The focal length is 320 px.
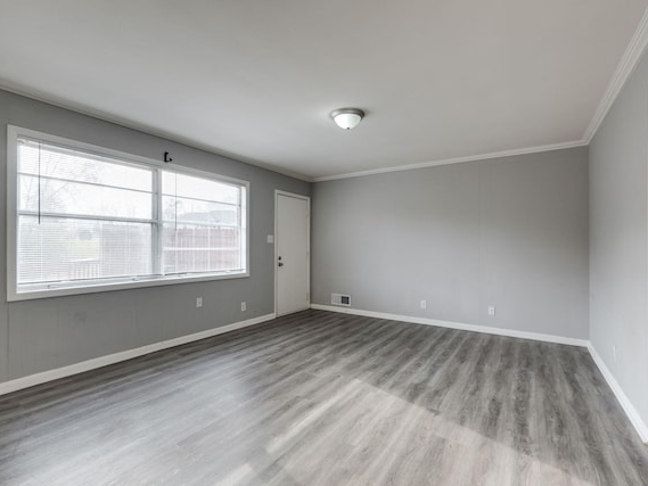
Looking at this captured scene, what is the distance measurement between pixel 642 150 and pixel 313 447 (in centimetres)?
294

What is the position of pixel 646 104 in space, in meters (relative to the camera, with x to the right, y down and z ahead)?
(2.12, -0.91, 2.02)

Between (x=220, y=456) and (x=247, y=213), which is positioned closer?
(x=220, y=456)

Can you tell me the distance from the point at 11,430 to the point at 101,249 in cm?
174

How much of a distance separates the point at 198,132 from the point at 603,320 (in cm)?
493

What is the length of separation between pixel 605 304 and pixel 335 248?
4.01 m

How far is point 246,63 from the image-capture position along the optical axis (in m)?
2.38

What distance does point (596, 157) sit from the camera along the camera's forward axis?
3519 millimetres

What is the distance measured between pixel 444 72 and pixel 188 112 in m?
2.48

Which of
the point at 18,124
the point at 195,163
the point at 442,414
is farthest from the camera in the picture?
the point at 195,163

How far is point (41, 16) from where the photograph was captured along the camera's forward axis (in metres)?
1.95

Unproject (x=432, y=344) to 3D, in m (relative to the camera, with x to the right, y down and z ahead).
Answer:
(1.41, 1.32, 4.08)

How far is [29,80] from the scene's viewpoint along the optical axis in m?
2.71

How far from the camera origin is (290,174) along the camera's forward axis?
19.4ft

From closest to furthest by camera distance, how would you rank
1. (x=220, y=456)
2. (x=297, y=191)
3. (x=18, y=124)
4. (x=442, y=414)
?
1. (x=220, y=456)
2. (x=442, y=414)
3. (x=18, y=124)
4. (x=297, y=191)

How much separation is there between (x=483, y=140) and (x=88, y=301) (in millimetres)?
4895

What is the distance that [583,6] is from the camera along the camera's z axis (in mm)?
1756

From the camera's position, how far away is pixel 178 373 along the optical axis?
10.5 feet

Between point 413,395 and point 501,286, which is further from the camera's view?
point 501,286

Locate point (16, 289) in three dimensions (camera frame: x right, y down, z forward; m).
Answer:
(-2.70, 0.41, 2.87)

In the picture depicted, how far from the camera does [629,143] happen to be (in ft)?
7.75

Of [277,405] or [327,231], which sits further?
[327,231]

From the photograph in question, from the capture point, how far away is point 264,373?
3164 mm
